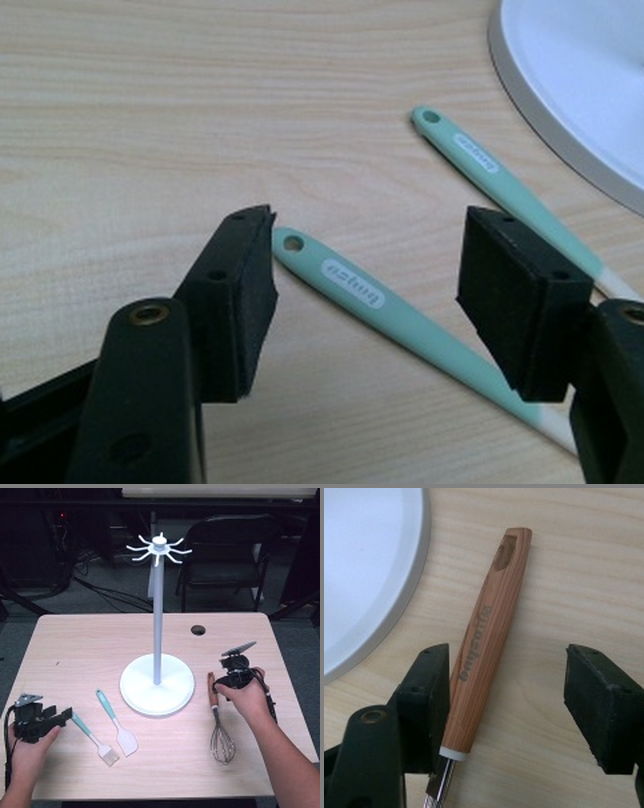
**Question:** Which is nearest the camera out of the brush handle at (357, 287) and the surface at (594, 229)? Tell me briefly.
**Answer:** Looks like the brush handle at (357, 287).

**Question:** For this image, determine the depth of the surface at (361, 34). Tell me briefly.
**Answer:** 22.5 cm from the camera.

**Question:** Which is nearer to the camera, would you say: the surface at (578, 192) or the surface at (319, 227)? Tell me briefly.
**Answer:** Closer: the surface at (319, 227)

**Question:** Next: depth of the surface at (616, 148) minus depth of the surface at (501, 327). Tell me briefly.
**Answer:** 11.9 cm farther.

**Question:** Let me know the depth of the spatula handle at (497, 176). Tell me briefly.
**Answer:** Approximately 18.6 cm.

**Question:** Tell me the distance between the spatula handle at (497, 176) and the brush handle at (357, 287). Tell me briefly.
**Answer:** It comes to 8.6 cm.

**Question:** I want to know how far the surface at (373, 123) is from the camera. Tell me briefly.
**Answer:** The depth is 19.7 cm.

